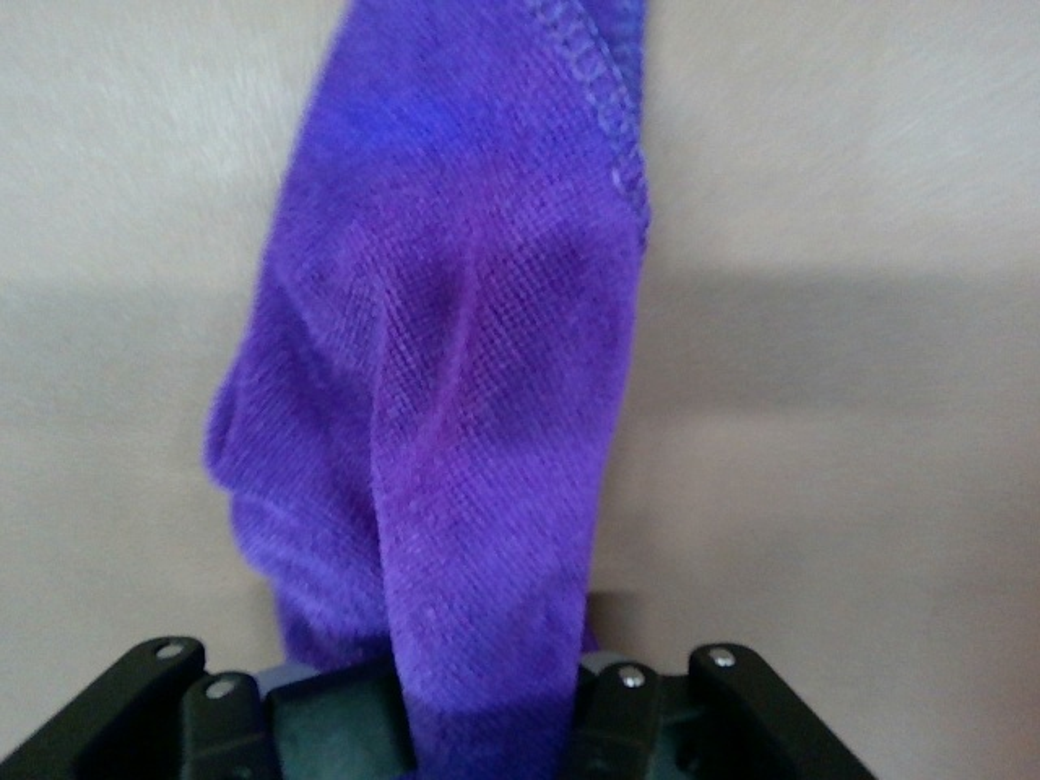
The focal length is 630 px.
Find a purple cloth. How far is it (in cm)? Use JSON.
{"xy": [420, 397], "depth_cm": 11.1}
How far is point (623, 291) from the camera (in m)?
0.115
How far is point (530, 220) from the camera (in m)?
0.109
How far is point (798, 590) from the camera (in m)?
0.153
